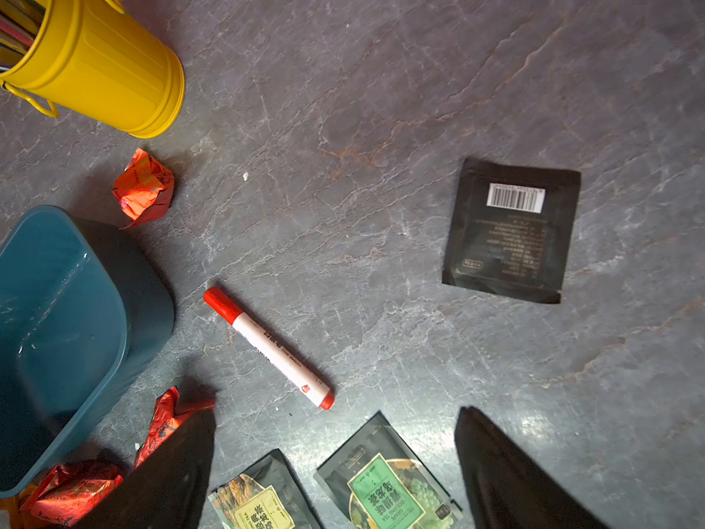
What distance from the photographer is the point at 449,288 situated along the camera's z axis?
9.35 inches

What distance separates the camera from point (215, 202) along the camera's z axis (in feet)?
0.911

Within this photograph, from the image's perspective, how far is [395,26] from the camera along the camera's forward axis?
243 mm

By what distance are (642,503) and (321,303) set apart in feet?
0.821

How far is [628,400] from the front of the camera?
21.5cm

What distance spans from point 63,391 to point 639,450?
0.526 m

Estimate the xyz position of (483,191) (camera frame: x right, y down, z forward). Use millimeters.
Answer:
(96, -51, 227)

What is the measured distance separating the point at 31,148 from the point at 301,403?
1.404 feet

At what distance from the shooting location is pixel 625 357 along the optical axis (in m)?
0.215

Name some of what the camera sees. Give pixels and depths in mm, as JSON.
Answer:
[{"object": "box", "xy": [28, 344], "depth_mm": 322}, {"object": "black sachet", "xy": [510, 229], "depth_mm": 225}]

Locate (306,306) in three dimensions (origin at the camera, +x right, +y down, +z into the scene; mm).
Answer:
(-42, 34, 260)

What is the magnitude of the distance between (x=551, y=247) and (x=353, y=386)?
17.9cm

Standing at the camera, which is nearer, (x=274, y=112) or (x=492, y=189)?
(x=492, y=189)

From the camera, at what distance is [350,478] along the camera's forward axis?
0.249m

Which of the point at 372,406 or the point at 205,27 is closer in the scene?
the point at 372,406

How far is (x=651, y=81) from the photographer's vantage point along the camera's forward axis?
21.1 cm

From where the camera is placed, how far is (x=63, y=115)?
0.318 metres

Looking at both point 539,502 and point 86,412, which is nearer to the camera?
point 539,502
